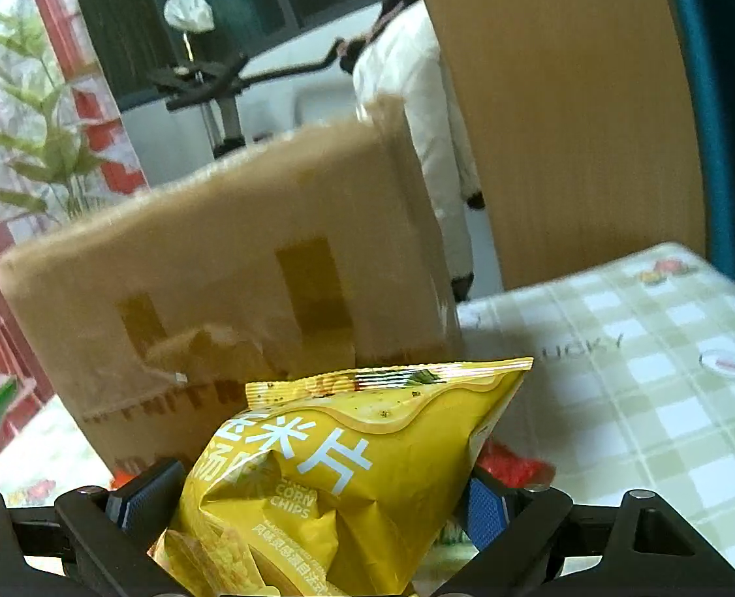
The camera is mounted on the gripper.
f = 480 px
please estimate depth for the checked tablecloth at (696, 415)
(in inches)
Relative to the camera, the checked tablecloth at (696, 415) sits at a depth of 10.7 inches.
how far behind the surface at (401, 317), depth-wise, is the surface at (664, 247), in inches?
Along the optical axis, the surface at (664, 247) is offset behind the surface at (401, 317) by 10.3 inches.
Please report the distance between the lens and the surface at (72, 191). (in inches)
Measured from the camera, the surface at (72, 191) is 40.7 inches away.
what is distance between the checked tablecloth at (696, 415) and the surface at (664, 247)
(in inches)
As the crow flies, the checked tablecloth at (696, 415) to the surface at (664, 247) is 12.6 inches.
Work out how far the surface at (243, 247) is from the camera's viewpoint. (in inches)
From where the picture was taken, the surface at (243, 247) is about 9.9 inches away.
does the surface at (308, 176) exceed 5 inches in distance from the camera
Yes
